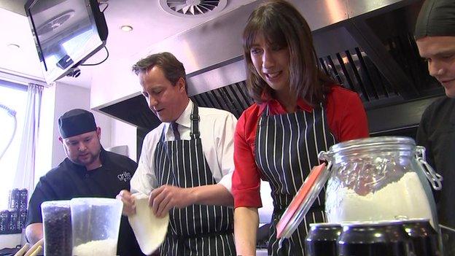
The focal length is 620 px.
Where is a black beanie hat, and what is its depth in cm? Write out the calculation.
Location: (76, 122)
Edges: (58, 127), (94, 119)
Size in the image = √((94 - 58)² + (127 - 119)²) = 37 px
Real size ≈ 16.1 cm
Depth = focal length × real size / size in the image = 620 × 16.1 / 37 = 269.8 cm
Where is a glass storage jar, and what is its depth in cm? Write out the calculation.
Location: (379, 181)
Edges: (329, 177), (440, 186)
Size in the image = √((440 - 329)² + (186 - 177)²) = 111 px
Real size ≈ 19.6 cm
Depth = focal length × real size / size in the image = 620 × 19.6 / 111 = 109.5 cm
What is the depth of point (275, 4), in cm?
161.8
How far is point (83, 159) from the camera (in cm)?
271.0
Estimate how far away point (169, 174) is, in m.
2.111
